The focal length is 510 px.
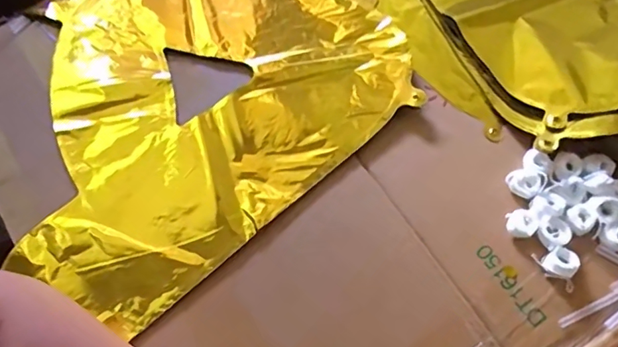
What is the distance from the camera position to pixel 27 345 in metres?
0.24

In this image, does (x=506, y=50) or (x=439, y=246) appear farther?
(x=506, y=50)

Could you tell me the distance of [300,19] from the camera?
1.467 feet

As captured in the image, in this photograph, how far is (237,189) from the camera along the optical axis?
0.38m

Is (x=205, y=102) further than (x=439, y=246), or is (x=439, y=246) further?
(x=205, y=102)

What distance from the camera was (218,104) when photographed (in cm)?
41.0

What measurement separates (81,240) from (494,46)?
0.37 meters

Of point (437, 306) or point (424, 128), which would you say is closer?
point (437, 306)

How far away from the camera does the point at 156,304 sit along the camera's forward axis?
33.9 centimetres

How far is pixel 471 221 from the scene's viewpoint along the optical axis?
38.3 cm

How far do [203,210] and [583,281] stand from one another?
27.9cm

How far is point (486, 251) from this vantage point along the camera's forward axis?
374 millimetres

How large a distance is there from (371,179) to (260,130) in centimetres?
9.5

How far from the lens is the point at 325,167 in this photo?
1.284ft

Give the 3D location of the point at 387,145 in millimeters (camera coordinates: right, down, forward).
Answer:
(60, -21, 402)

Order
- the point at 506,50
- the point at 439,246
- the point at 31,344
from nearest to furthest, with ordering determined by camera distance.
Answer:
the point at 31,344
the point at 439,246
the point at 506,50

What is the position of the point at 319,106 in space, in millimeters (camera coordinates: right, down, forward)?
(7, -53, 412)

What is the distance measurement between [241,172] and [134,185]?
0.268 feet

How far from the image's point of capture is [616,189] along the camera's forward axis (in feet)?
1.28

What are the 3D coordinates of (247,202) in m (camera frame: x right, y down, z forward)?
(-0.047, 0.022, 0.376)

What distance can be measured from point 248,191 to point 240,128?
5.5cm

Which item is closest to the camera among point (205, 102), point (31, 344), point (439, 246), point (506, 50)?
point (31, 344)

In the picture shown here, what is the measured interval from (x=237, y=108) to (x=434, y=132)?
0.518 ft
